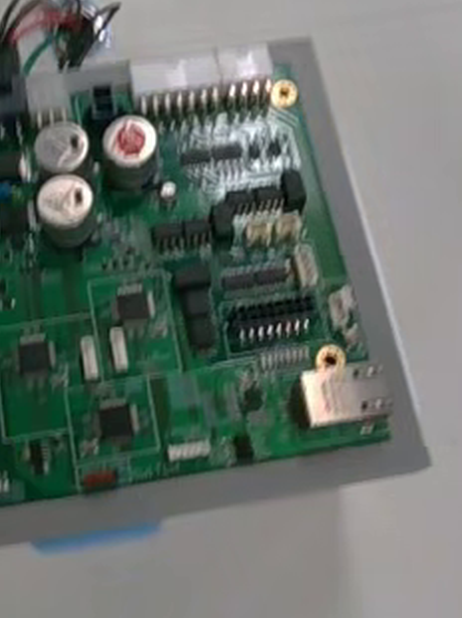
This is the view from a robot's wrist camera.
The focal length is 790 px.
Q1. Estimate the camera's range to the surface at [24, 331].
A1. 24.8cm.

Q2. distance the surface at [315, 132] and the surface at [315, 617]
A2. 21.4cm.

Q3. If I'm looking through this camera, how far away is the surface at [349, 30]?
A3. 47.1cm.

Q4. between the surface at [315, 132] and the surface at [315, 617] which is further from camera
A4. The surface at [315, 617].

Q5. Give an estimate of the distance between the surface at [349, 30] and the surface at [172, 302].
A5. 28.4cm.

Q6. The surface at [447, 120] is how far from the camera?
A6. 45.2cm.

